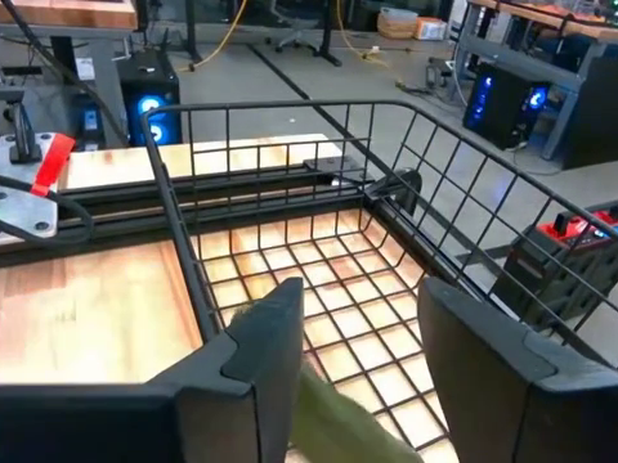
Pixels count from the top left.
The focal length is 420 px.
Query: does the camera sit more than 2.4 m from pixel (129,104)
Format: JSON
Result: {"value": false}
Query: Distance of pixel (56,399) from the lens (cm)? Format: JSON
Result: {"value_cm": 3.6}
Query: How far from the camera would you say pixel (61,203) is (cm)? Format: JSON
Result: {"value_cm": 33.4}
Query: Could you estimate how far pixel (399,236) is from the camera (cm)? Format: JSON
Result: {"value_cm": 39.9}
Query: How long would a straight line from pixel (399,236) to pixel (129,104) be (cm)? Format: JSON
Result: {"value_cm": 161.3}
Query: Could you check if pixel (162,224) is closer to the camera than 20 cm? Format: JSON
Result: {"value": false}
